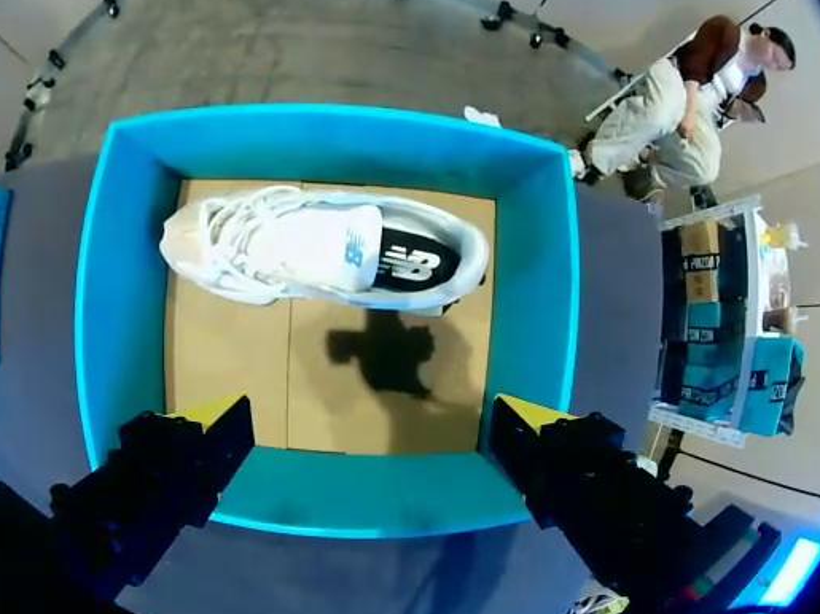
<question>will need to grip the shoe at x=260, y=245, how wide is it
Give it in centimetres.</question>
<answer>About 7.8 centimetres.</answer>
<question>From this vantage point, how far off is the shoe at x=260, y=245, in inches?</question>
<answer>About 9.4 inches.</answer>
